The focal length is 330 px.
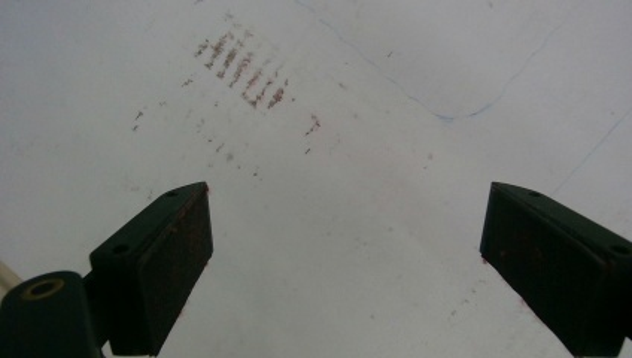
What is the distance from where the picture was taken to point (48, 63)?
25.2 cm

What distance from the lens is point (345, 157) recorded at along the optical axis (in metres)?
0.231

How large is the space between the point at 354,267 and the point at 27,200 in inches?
10.38

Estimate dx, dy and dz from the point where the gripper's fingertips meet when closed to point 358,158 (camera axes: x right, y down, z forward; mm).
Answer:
(22, -21, 118)

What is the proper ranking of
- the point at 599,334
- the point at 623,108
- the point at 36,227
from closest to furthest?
the point at 599,334 < the point at 623,108 < the point at 36,227

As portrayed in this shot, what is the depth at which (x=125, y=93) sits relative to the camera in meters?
0.247

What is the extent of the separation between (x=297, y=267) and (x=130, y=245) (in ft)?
0.597

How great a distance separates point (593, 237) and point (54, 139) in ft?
1.067

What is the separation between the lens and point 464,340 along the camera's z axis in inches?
8.97

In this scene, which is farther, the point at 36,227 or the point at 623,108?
the point at 36,227

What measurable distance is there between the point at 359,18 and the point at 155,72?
0.157 m

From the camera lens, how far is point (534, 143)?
0.218 metres

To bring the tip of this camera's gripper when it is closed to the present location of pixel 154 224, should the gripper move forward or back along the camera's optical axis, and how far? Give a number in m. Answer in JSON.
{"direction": "back", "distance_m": 0.040}

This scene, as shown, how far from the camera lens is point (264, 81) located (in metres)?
0.235

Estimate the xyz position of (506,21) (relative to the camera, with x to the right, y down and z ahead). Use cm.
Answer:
(12.9, -10.6, 21.7)

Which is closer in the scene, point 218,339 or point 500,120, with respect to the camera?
point 500,120

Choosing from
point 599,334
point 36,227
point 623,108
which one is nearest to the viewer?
point 599,334

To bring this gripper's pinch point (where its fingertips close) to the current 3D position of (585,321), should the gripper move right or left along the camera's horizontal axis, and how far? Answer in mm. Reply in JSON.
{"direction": "right", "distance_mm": 44}

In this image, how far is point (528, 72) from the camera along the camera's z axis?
217 mm

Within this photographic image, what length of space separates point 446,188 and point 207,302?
0.639ft

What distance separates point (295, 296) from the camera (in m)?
0.239

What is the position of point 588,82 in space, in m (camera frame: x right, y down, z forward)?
(0.181, -0.064, 0.214)

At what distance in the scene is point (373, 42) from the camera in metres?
0.226

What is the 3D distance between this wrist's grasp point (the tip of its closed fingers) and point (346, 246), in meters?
0.129

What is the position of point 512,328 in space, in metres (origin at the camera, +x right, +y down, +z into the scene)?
(0.137, 0.105, 0.224)

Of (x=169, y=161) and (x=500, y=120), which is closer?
(x=500, y=120)

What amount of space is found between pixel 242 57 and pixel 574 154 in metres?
0.240
